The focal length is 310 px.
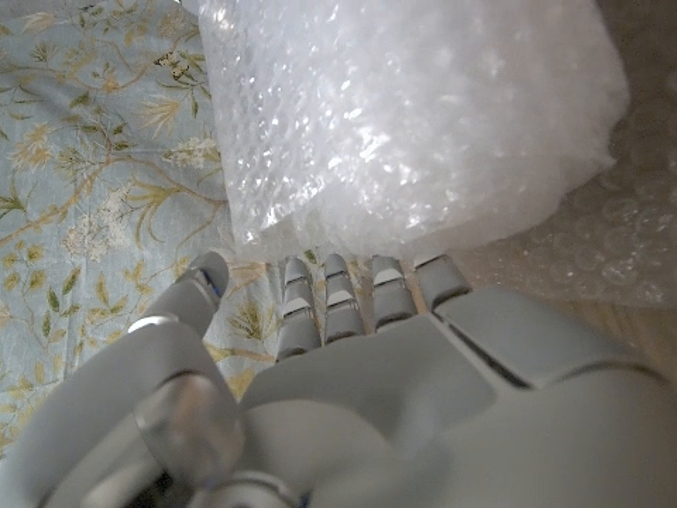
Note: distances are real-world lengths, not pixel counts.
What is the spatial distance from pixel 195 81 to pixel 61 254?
16.52 inches

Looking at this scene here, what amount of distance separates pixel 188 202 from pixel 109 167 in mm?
178

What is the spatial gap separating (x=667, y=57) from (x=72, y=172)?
75.0 cm

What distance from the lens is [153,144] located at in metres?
0.585

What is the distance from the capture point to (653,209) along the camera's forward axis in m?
0.142

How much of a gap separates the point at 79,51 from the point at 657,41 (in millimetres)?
975

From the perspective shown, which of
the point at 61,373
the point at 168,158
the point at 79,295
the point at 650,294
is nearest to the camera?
the point at 650,294

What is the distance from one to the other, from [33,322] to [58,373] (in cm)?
9.8

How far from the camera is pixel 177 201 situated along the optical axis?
1.745ft

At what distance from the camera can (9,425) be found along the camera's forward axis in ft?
1.286

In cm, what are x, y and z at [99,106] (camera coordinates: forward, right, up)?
(61.4, -51.0, 28.9)

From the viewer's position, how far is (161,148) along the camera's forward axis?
58.4 cm

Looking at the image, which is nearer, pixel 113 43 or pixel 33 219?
pixel 33 219

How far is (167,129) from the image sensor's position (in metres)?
0.607

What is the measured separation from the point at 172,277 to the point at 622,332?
0.506 m

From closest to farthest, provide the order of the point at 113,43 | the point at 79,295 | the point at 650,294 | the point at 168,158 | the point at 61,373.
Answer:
the point at 650,294
the point at 61,373
the point at 79,295
the point at 168,158
the point at 113,43

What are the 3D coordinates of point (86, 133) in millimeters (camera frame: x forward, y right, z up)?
(577, -509, 224)

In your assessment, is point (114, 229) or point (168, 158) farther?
point (168, 158)

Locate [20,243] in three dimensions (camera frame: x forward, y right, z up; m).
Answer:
(0.494, -0.571, 0.018)

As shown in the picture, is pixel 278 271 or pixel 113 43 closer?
pixel 278 271

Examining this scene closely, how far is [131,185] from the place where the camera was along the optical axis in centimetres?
53.5

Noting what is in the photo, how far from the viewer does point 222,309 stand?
46.0cm

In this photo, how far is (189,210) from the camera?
527 mm
